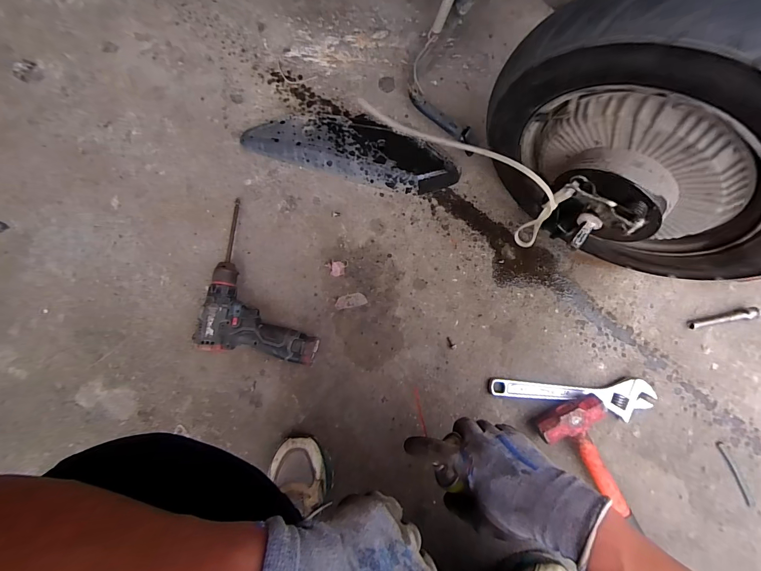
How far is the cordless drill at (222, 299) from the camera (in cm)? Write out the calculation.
Edges: (239, 199), (196, 344)
Real size parallel to the image plane ≈ 25.8 cm
Apparent size = sqrt((239 - 196)^2 + (344 - 199)^2) = 151 px
Focal length ≈ 330 px
Distance = focal length * real size / apparent size = 330 * 25.8 / 151 = 56.4 cm
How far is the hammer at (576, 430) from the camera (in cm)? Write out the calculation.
Edges: (535, 424), (639, 525)
Real size parallel to the image plane ≈ 24.4 cm
Apparent size = sqrt((639 - 535)^2 + (525 - 424)^2) = 145 px
Distance = focal length * real size / apparent size = 330 * 24.4 / 145 = 55.5 cm
